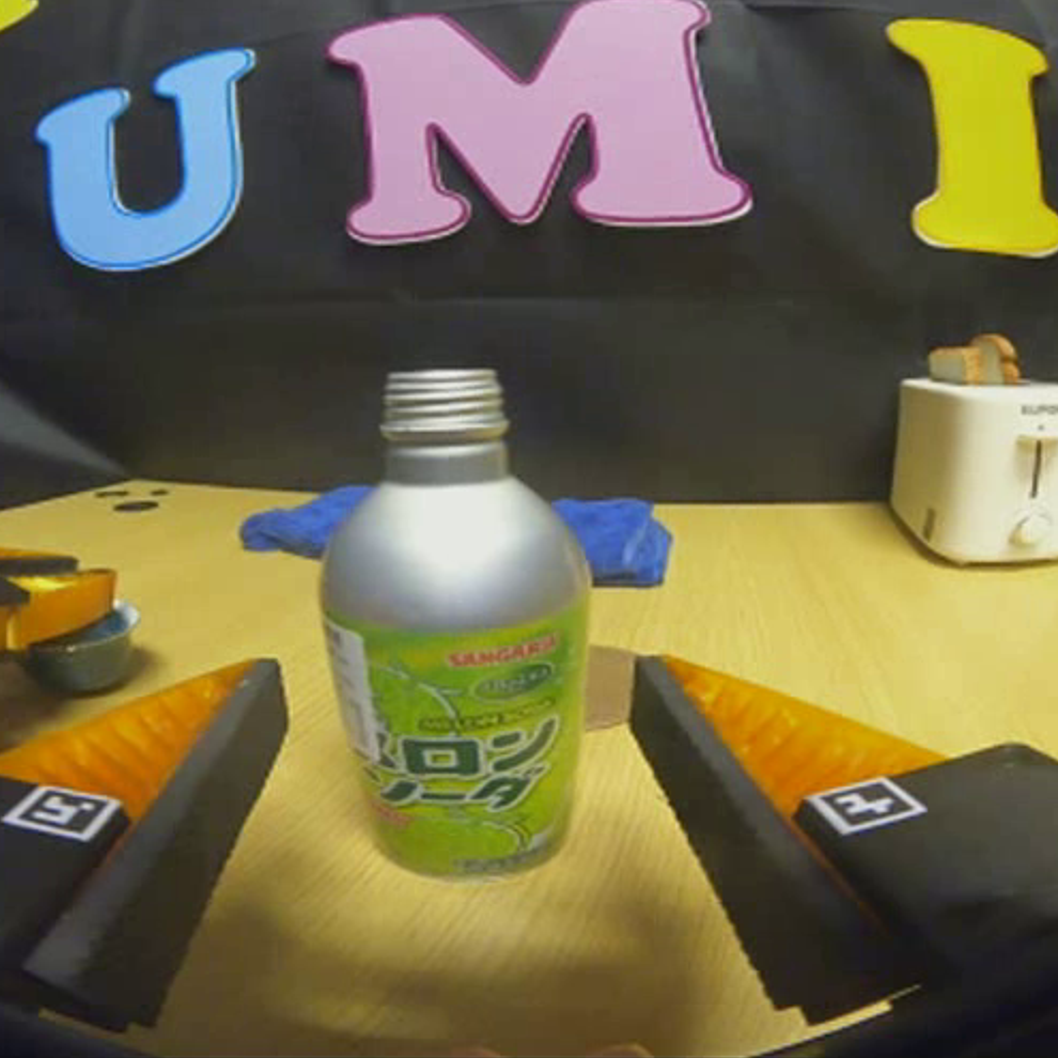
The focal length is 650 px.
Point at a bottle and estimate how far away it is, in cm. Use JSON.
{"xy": [454, 590], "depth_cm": 13.4}
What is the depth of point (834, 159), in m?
0.44
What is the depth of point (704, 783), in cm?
9.3
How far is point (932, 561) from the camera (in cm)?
38.3
